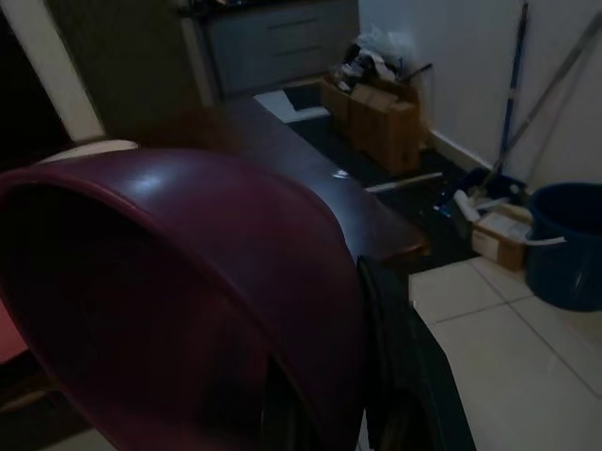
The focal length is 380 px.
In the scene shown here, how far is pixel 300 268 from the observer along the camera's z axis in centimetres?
6.7

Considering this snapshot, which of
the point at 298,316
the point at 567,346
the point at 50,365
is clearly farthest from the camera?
the point at 567,346

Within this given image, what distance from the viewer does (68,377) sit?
110mm

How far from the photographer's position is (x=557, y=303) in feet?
3.40

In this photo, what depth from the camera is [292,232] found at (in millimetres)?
71

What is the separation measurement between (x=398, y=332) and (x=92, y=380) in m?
0.10

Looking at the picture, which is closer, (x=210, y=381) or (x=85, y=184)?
(x=85, y=184)

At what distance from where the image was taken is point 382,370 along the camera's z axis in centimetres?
6.7

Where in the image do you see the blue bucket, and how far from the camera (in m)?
(564, 244), 0.929 m

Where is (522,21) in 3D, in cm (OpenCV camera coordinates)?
(70.2, -63.9, 121.2)

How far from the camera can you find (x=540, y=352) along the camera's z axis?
939 millimetres

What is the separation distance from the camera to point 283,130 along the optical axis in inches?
26.18

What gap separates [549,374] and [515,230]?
425mm

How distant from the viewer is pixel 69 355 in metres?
0.11

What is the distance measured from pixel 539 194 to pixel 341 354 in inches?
46.78

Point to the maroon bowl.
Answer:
(180,292)

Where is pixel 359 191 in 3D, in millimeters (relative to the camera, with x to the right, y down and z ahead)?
(64, -34, 417)

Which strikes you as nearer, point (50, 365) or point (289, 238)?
point (289, 238)

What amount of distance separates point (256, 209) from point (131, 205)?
2.1cm
